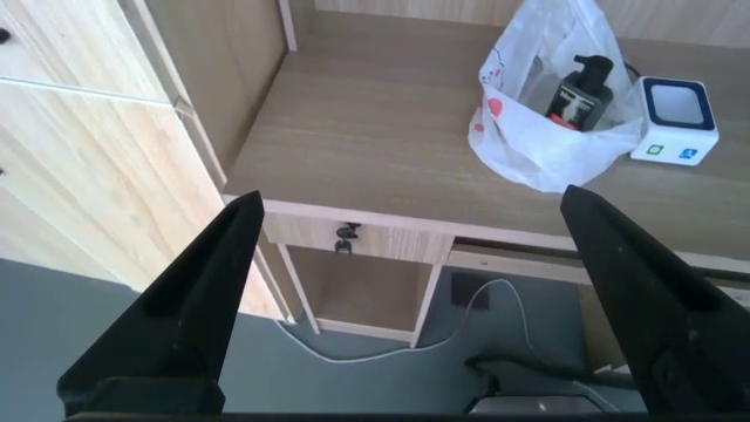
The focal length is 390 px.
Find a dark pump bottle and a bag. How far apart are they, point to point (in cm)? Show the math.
Dark pump bottle: at (581, 99), depth: about 49.8 cm
Bag: at (545, 156), depth: about 47.6 cm
Offset across the image: about 9.6 cm
Depth offset = 49.8 - 47.6 = 2.2 cm
Total distance = sqrt(offset across the image^2 + depth offset^2) = sqrt(9.6^2 + 2.2^2) = 9.8 cm
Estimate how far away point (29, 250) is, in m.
1.035
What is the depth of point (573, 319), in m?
1.161
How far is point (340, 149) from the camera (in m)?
0.563
